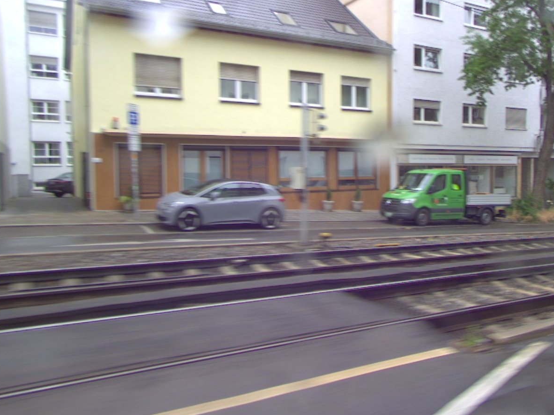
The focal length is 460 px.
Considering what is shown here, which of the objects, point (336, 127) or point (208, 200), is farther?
point (336, 127)

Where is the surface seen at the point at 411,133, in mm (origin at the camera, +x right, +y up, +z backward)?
(6976, 3681, -23412)

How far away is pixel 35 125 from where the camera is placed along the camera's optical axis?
121 ft

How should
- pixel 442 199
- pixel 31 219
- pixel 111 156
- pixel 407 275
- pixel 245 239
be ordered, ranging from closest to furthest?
pixel 407 275
pixel 245 239
pixel 31 219
pixel 111 156
pixel 442 199

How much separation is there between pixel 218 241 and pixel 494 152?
2205cm

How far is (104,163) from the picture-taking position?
1707 cm

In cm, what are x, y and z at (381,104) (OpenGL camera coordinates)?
(530, 501, -2290)

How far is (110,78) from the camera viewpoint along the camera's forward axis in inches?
669

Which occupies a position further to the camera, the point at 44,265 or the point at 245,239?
the point at 245,239

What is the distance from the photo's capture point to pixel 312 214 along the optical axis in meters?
18.5

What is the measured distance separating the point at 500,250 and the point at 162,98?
43.3ft

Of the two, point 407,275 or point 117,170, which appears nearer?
point 407,275

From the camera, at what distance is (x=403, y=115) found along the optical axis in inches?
908

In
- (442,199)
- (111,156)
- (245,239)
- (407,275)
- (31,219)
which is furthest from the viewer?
(442,199)

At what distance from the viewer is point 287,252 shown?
9.47m

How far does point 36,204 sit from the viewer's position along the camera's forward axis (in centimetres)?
1743

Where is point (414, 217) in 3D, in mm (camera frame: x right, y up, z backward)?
(5529, -403, -18315)

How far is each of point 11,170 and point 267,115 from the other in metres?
16.3

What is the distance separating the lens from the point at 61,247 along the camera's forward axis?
8999 millimetres

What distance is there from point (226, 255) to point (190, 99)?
440 inches

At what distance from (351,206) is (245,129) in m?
6.31

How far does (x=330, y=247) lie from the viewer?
32.7ft

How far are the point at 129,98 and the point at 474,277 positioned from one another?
555 inches
